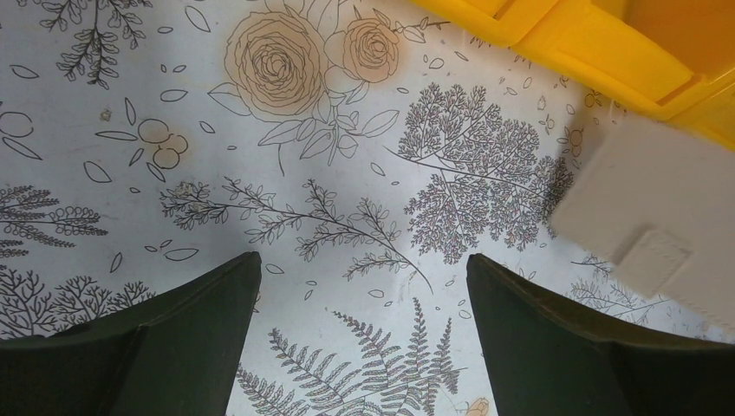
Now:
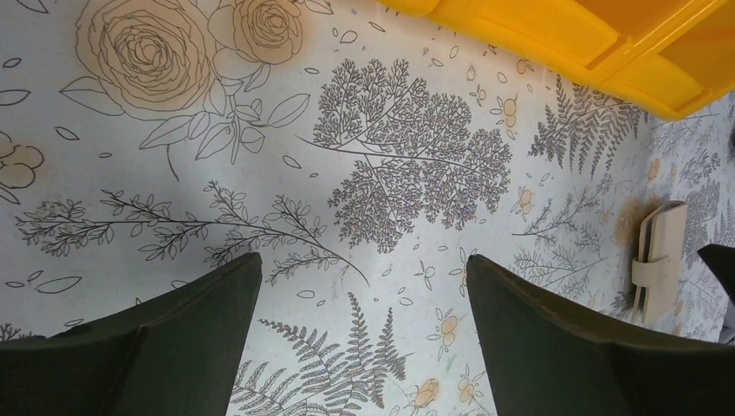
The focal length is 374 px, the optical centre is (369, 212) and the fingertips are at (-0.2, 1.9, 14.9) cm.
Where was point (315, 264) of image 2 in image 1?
[387, 266]
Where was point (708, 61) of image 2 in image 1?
out of view
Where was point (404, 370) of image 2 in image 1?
[456, 384]
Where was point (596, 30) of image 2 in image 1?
[670, 68]
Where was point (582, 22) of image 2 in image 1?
[656, 60]
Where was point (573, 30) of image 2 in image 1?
[646, 67]
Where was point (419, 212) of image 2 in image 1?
[484, 228]
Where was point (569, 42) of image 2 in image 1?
[641, 78]
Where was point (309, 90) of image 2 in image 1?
[399, 107]
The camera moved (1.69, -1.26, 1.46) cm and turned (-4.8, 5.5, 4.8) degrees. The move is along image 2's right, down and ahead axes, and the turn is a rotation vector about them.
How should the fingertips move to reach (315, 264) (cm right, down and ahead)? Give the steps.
Match in image 1: (387, 266)
Lens distortion: small
With the camera's turn undone = (387, 266) rotated by (4.8, -5.5, -4.8) degrees = (354, 234)
Disparity in x = 354 - 315 = 39 px
Pixels from centre = 354 - 369 = -15 px
Depth = (focal length × move right - pixels from centre × move ahead) / disparity = (374 × 1.69 - (-15) × 1.46) / 39 = (632.06 - (-21.9)) / 39 = 653.96 / 39 = 16.8 cm
Right of the camera = (x - centre x) × depth / focal length = (315 - 369) × 16.8 / 374 = -2.4 cm
Down from the camera = (y - centre y) × depth / focal length = (264 - 212) × 16.8 / 374 = 2.3 cm
Offset = (right, down, depth) - fingertips = (-2.4, 2.3, 16.8) - (-0.2, 1.9, 14.9) = (-2.2, 0.4, 1.9) cm
If I closed now, would that point be between the fingertips? maybe
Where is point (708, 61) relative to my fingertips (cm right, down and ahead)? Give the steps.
Match in image 1: out of view, so can't triangulate
Depth by eye ≈ 23.2 cm
Right of the camera ≈ 21.3 cm
Down from the camera ≈ -9.5 cm
Offset = (right, down, depth) - fingertips = (21.3, -9.5, 23.2) - (-0.2, 1.9, 14.9) = (21.5, -11.4, 8.3) cm
If I closed now, would that point be between the fingertips? no
